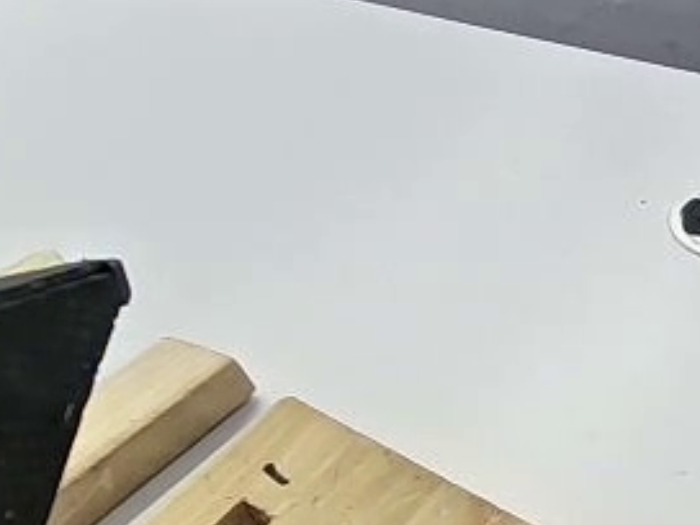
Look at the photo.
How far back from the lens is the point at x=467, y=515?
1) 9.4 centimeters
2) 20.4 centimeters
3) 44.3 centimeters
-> 2) 20.4 centimeters
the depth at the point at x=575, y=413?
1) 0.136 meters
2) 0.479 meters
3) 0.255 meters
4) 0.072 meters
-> 3) 0.255 meters
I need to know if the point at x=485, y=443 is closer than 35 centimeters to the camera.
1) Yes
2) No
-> 1) Yes
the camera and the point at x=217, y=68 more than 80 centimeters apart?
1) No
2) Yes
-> 1) No
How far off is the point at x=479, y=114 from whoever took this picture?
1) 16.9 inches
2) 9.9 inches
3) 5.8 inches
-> 1) 16.9 inches
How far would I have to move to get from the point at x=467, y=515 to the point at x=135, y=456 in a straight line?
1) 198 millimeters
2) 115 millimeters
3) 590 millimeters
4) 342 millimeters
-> 2) 115 millimeters
